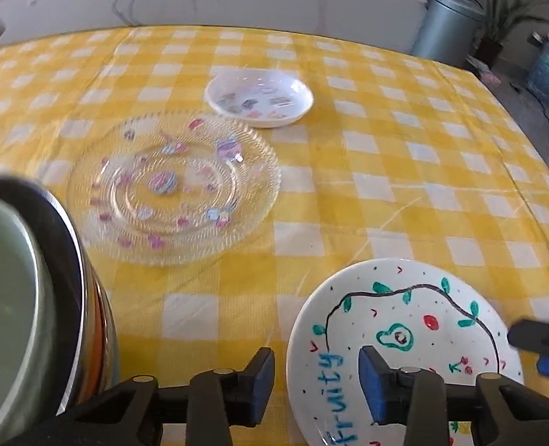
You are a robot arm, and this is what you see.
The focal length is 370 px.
- Would you say the surface at <356, 237> is behind the surface at <289, 372>, depth-wise, from the camera's view? Answer yes or no.
- Yes
- Along the viewing direction, how far away is the surface at <274, 27>? Reply in plain English.
- From where the picture was taken, the surface at <274, 27> is about 148.3 cm away.
- What's the z-distance of the surface at <352, 235> from the camera? Reply in plain English.
- From the lens, the surface at <352, 235> is about 24.1 cm away.
- Find the depth of the surface at <415, 46>. Reply in plain English.
- The surface at <415, 46> appears at a camera distance of 144.6 cm.
- Would you say the surface at <372, 184> lies more than 16 cm from where the camera is? Answer yes or no.
- Yes
- Camera-to-surface at <458, 158> range? Reply in plain English.
- The camera's distance to the surface at <458, 158> comes out to 32.9 cm.
